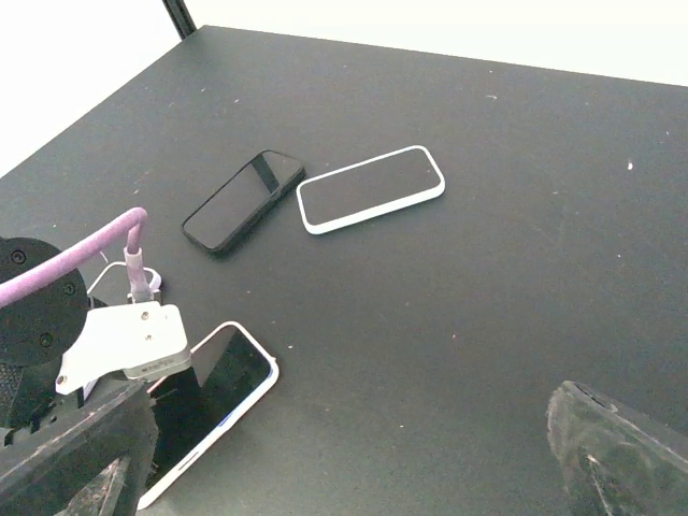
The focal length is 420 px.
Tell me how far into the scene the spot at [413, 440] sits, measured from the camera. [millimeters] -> 302 millimetres
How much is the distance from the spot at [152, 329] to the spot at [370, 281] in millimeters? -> 193 millimetres
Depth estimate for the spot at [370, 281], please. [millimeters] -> 390 millimetres
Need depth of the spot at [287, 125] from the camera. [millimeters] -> 567 millimetres
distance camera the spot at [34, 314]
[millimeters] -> 183 millimetres
